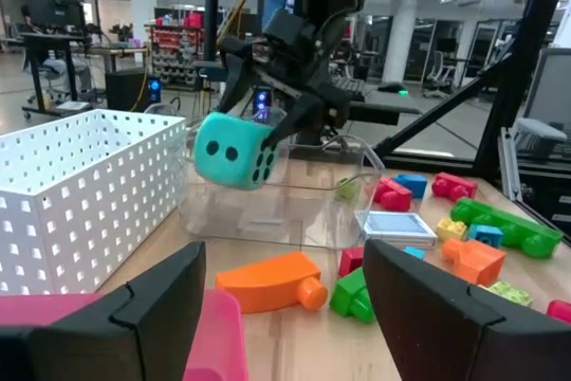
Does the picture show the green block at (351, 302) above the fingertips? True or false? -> False.
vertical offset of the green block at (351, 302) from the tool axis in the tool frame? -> It's 14.2 centimeters down.
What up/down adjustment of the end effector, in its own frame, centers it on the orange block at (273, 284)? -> Go 12.8 centimeters down.
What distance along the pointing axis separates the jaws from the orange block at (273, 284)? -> Still 16.9 centimeters.
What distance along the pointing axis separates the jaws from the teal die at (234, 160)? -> Still 28.0 centimeters.
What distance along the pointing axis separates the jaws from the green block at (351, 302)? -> Still 16.2 centimeters.
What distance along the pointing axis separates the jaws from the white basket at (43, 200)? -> Still 13.8 centimeters.
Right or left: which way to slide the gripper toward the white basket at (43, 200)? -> From what I can see, left.
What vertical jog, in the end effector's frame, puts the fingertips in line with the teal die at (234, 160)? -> Move 4.1 centimeters down.
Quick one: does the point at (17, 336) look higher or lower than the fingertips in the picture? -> The point at (17, 336) is lower in the picture.
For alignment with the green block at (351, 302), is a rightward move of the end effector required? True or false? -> True.
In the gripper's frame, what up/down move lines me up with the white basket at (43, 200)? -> Shift 3.5 centimeters down.
